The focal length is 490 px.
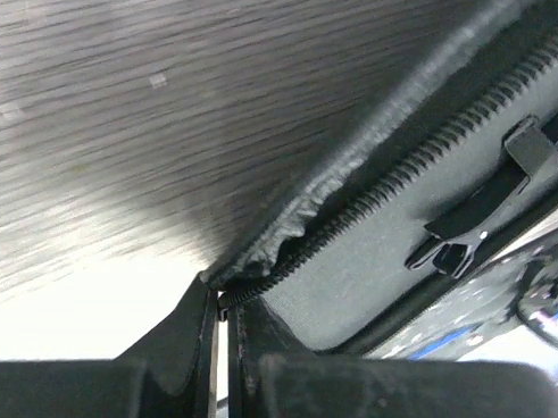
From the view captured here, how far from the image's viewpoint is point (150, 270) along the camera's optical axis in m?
0.158

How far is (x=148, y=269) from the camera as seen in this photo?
0.157 metres

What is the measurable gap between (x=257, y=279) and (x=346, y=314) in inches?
4.15

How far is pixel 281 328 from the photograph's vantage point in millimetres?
95

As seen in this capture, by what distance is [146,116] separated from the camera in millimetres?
123

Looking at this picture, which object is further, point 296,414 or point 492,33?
point 492,33

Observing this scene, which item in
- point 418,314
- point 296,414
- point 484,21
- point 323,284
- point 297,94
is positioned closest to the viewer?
point 296,414

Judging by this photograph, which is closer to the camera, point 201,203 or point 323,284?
point 201,203

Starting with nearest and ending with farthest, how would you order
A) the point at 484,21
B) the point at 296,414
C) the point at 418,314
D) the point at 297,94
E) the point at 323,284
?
the point at 296,414 < the point at 484,21 < the point at 297,94 < the point at 323,284 < the point at 418,314

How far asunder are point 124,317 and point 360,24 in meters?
0.120

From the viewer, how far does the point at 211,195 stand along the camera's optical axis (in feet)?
0.500

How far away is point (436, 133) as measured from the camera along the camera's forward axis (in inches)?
5.40

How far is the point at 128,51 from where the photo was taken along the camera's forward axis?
11.0cm

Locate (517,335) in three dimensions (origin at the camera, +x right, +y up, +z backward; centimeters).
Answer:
(20.2, -10.8, -43.7)

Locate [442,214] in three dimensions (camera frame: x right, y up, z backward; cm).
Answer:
(6.8, -0.2, -21.5)

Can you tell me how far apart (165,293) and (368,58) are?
102mm

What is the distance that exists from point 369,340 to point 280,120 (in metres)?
0.158

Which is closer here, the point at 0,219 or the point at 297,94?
the point at 0,219

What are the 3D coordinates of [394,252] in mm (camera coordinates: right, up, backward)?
(49, -19, -219)

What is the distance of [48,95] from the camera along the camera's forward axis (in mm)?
106

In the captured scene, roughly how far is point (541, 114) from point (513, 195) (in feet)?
0.113

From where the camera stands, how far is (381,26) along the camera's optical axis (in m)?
0.149
